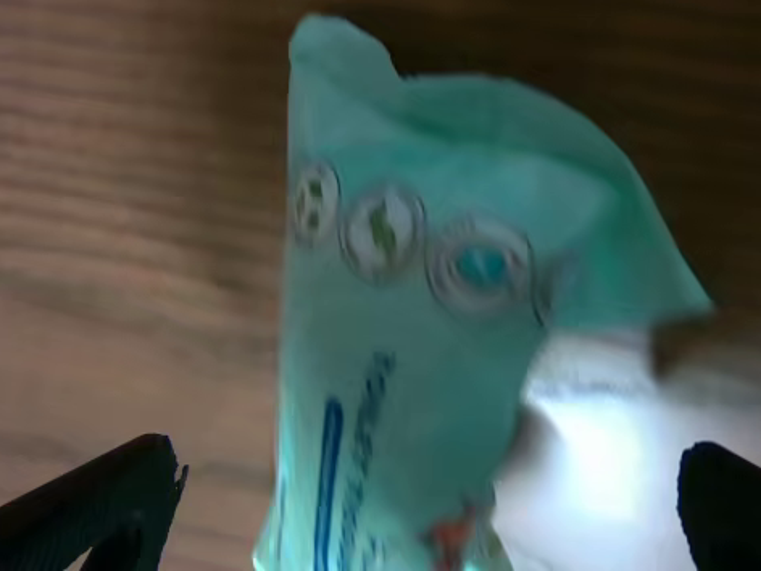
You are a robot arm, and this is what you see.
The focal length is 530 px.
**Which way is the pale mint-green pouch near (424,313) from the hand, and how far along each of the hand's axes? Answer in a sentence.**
Head 0.0 cm to the right, 3.7 cm up and 0.8 cm back.

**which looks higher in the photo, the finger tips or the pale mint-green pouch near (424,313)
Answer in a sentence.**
In the photo, the pale mint-green pouch near (424,313) appears higher than the finger tips.

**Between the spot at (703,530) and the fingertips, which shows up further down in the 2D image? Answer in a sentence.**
In the 2D image, the spot at (703,530) appears further down.

